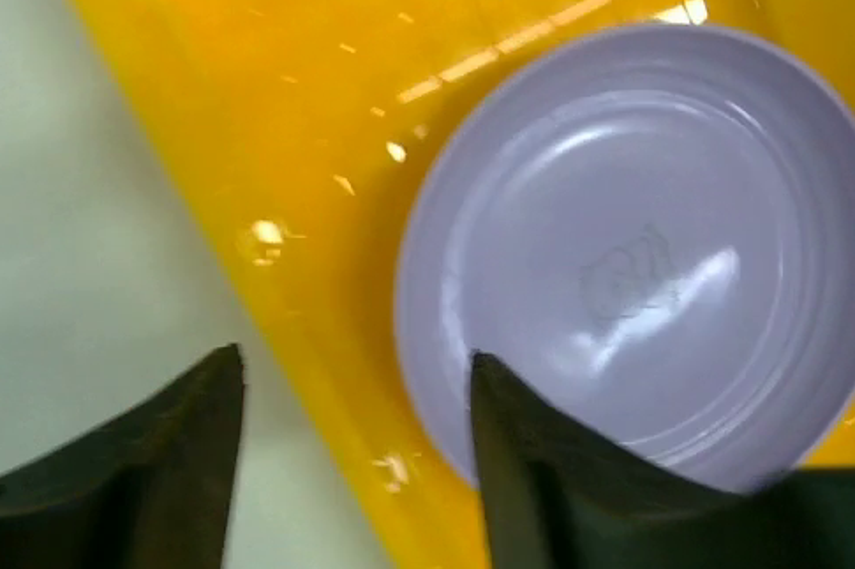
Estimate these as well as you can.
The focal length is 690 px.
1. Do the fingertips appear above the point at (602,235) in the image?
No
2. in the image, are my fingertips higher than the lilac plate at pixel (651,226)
No
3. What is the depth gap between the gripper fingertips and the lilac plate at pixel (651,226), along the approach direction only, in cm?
10.3 cm
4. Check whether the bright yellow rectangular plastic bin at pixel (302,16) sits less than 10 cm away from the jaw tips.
No
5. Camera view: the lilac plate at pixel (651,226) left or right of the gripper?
Right
